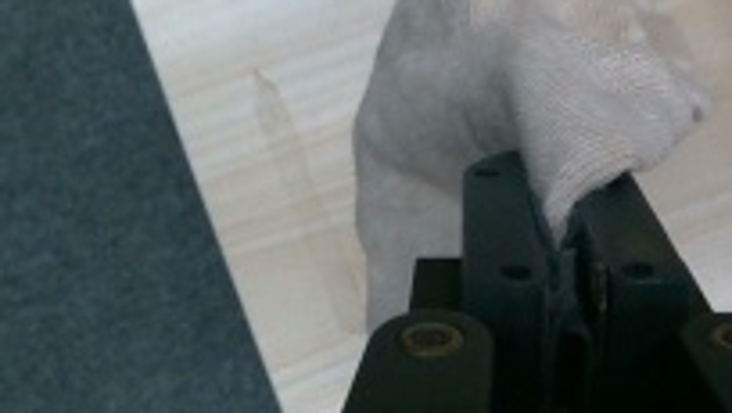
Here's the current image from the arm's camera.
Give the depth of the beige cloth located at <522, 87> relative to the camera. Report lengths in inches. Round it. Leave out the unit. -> 4
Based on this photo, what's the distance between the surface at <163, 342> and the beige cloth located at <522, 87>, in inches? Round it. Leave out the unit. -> 35
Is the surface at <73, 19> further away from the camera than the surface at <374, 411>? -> yep
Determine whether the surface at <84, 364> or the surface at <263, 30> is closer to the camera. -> surface at <263, 30>
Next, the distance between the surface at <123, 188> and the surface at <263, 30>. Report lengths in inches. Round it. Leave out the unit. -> 29
